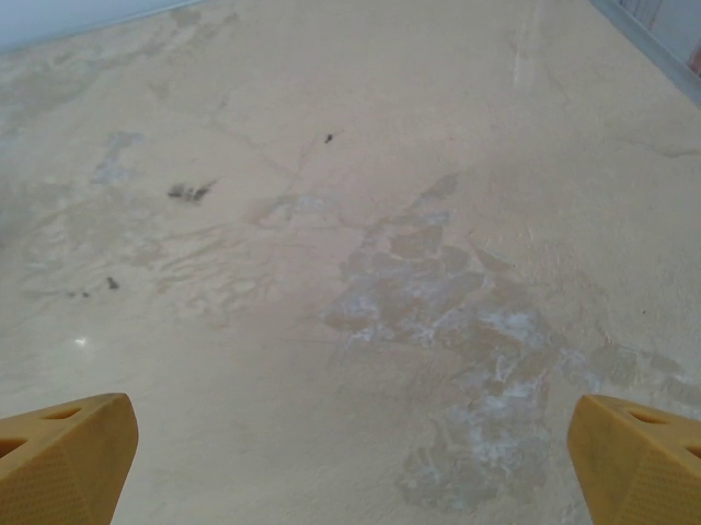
> Which of the spot at pixel 252,171 and the spot at pixel 450,417 is at the greater distance from the camera?
the spot at pixel 252,171
> Of the two, the spot at pixel 315,478 and the spot at pixel 308,68, which is closest to the camera?
the spot at pixel 315,478
> what is distance of the spot at pixel 504,399 to the camera
18.4 cm
